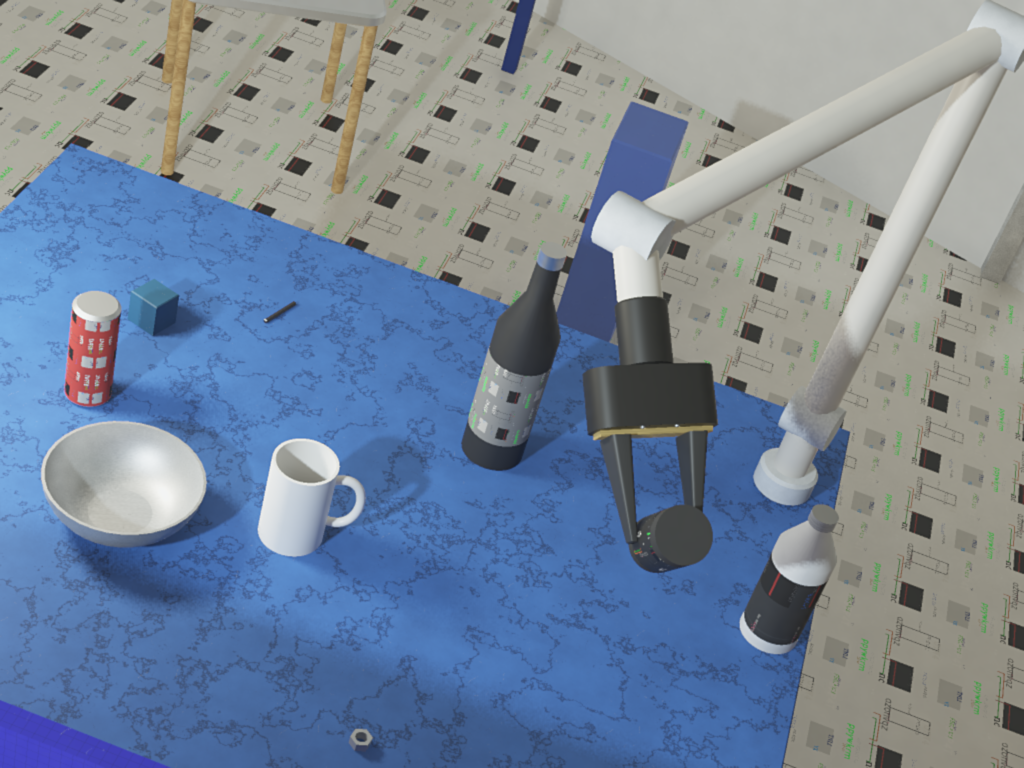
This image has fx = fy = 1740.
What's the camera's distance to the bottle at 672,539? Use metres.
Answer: 1.58 m
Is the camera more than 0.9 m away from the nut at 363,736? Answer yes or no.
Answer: yes
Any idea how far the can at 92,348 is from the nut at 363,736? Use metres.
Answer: 0.54 m
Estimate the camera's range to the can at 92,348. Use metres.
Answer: 1.93 m
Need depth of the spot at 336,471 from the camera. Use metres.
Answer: 1.85 m
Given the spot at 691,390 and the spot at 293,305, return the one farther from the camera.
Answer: the spot at 293,305
